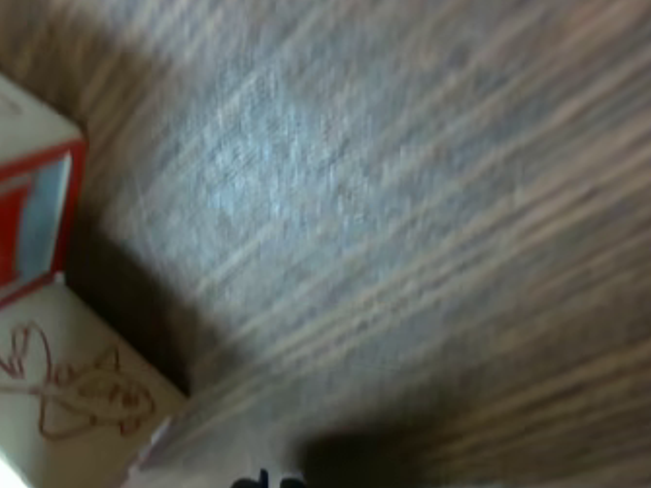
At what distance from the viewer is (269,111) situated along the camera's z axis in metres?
0.076

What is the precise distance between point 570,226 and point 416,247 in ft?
0.054

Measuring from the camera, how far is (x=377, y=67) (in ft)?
0.224

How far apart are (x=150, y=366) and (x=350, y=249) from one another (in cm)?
4.4

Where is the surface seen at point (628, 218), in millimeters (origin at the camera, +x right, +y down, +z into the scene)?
(29, -2, 64)

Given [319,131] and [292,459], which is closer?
[319,131]

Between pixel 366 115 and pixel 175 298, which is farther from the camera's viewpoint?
pixel 175 298

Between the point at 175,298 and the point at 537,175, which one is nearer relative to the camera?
the point at 537,175

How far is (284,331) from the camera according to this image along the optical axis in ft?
0.287

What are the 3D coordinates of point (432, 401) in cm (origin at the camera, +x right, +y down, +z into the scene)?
(1.4, 2.0, 8.1)

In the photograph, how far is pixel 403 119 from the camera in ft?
0.227

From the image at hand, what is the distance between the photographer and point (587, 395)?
72 mm

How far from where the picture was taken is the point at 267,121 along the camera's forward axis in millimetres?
76

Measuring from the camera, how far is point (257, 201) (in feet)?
0.266

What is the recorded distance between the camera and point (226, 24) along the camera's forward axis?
73mm

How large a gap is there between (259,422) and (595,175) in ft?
0.196

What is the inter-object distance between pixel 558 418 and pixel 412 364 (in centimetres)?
1.8

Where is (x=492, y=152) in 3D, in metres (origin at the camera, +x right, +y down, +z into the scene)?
(0.017, -0.009, 0.067)

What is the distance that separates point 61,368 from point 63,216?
0.076ft

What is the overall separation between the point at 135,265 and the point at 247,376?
0.080 ft

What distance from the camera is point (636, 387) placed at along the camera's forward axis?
0.228 ft
